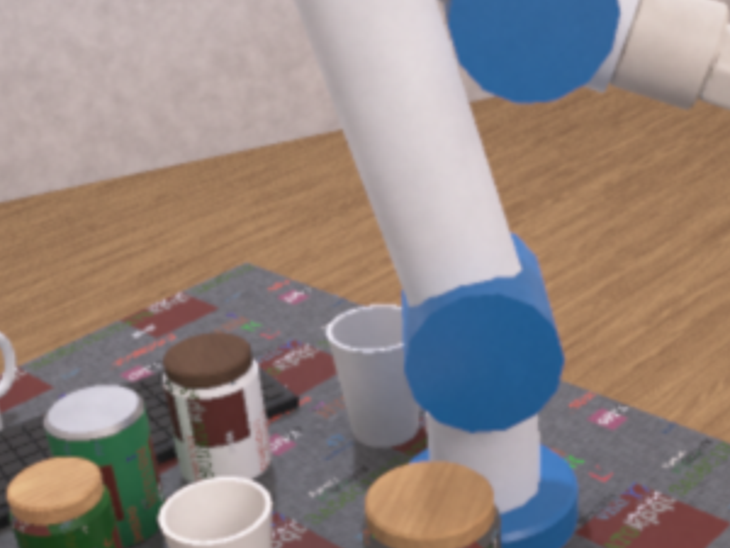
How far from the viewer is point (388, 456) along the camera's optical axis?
99.3cm

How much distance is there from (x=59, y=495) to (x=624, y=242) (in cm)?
224.6

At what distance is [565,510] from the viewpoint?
2.791 feet

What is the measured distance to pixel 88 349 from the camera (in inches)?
47.98

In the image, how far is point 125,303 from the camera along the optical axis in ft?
9.148

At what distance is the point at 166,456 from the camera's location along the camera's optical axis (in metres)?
1.013

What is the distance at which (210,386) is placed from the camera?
927 mm

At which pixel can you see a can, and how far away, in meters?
(115, 449), 0.871 meters

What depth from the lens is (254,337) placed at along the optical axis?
3.974 ft

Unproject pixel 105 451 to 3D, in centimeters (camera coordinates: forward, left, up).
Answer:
(86.8, 18.9, -13.1)

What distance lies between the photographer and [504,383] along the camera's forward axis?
2.572 feet

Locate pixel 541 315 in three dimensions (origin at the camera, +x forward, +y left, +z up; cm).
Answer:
(76.2, -11.5, -2.7)

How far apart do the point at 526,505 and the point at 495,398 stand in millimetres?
115
